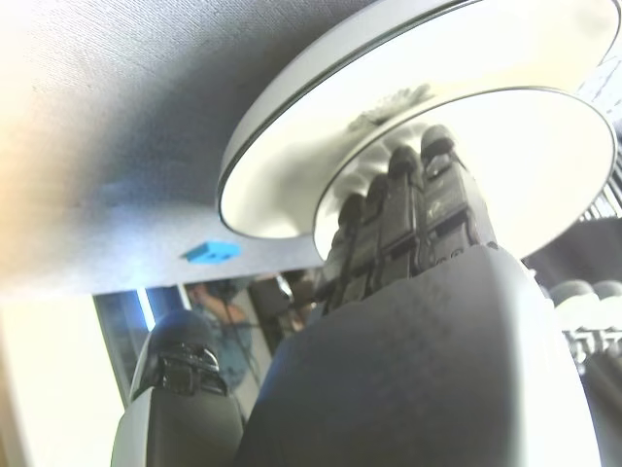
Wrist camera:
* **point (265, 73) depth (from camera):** 11 centimetres
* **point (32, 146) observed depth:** 10 centimetres
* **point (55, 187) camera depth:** 12 centimetres
